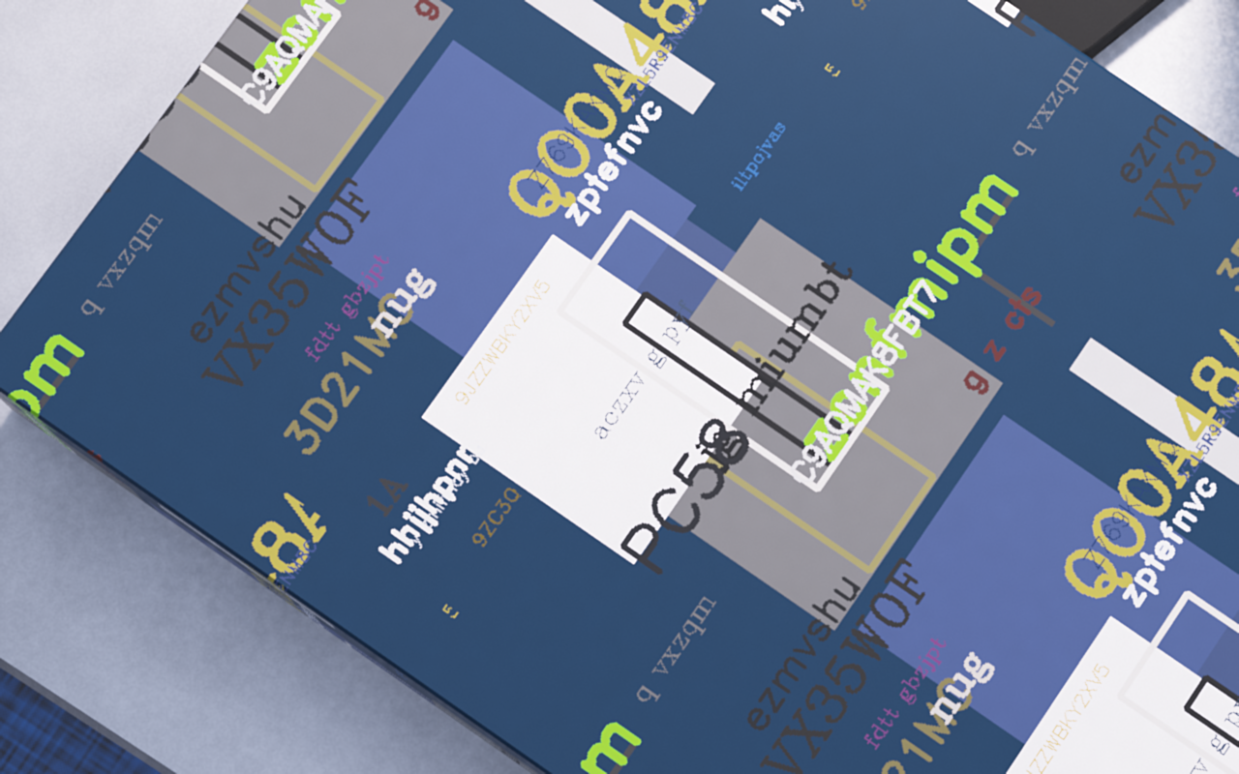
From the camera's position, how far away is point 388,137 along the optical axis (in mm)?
670

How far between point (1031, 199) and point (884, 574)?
0.092m

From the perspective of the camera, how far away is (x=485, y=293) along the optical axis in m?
0.665

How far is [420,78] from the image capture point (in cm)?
67.3

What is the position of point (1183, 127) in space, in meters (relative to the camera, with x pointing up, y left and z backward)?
(0.059, -0.128, -0.676)

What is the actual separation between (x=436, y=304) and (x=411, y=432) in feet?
0.097

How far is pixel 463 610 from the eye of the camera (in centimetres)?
65.3

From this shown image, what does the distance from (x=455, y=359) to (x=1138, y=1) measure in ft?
0.647

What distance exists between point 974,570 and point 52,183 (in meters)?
0.242

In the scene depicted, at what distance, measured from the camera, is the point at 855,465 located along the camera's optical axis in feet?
2.169

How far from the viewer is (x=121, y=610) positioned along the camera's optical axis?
2.311 ft

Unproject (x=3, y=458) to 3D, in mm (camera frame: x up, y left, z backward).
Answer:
(-17, 147, -710)

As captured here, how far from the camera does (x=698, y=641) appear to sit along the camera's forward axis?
653 millimetres

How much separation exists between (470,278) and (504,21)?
2.36 inches

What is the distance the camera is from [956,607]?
656 mm

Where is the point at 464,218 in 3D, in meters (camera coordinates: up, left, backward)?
(0.038, 0.035, -0.668)

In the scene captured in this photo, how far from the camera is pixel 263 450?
65.8 centimetres

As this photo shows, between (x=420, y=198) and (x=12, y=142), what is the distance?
117mm
